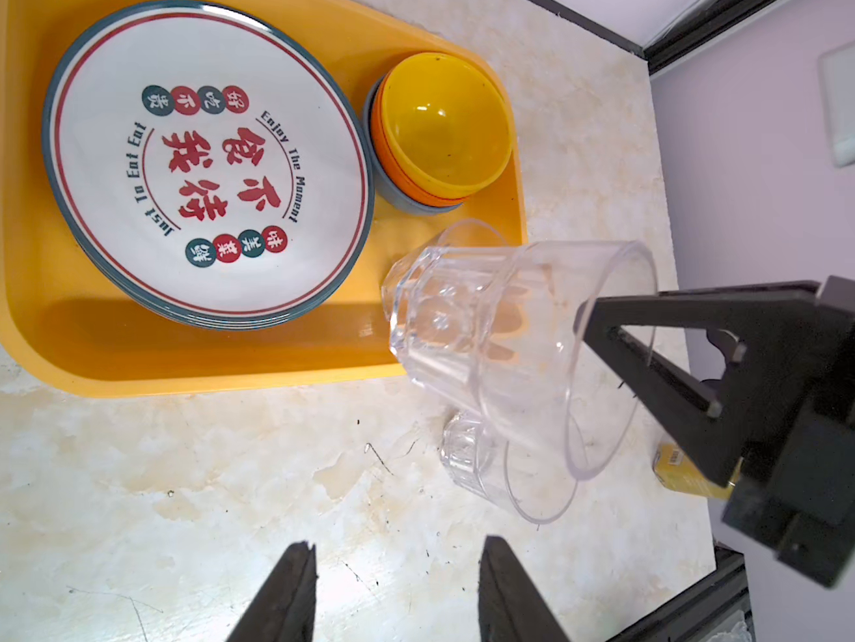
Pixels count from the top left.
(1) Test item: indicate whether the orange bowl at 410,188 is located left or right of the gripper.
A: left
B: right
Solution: B: right
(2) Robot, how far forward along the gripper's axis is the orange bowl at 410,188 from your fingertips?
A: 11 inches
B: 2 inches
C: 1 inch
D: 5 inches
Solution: A: 11 inches
